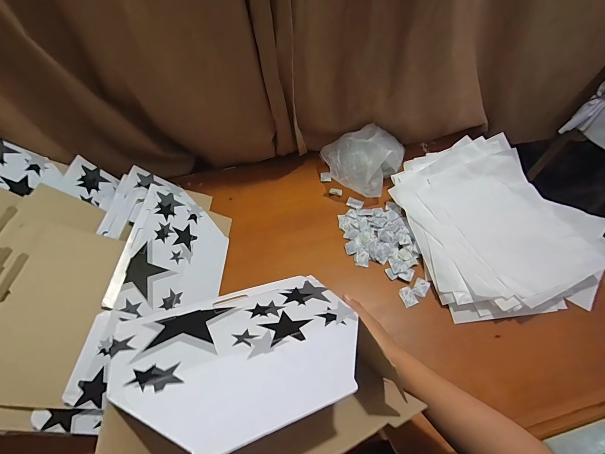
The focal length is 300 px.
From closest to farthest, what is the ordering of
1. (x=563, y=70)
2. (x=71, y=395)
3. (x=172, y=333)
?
1. (x=172, y=333)
2. (x=71, y=395)
3. (x=563, y=70)

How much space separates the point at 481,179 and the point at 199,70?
26.97 inches

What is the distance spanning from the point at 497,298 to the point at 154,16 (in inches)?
31.02

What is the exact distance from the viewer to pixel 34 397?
433mm

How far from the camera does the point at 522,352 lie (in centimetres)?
56.0

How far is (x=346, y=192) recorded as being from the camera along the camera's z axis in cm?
79.0

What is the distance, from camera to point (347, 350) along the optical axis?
333 mm

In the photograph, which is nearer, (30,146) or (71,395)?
(71,395)

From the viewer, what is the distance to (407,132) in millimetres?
827

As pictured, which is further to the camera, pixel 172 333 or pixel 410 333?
pixel 410 333

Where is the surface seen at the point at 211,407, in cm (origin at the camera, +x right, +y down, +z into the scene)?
(-8.2, 16.1, 26.7)

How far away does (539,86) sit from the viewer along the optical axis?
2.619ft

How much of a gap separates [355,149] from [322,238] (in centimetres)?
24.1

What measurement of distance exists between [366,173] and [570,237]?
46.4cm

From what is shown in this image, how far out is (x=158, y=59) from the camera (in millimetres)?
547

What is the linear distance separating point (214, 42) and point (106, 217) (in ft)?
1.340

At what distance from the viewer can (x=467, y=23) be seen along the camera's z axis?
1.963ft

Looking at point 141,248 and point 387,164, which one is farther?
point 387,164

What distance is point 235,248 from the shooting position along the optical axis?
703mm

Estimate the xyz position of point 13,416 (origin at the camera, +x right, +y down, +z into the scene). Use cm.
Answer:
(-40.0, 26.2, 41.3)

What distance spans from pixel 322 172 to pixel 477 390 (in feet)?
1.968

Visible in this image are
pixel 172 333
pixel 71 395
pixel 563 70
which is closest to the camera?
pixel 172 333

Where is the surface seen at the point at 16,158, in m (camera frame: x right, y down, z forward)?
(-0.547, -0.131, 0.571)
